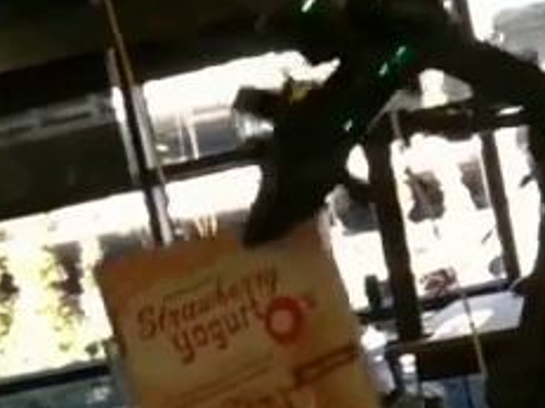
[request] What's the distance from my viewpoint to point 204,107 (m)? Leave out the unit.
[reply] 3.61
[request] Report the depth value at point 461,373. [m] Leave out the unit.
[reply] 1.12
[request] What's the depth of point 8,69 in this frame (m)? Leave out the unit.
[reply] 3.71
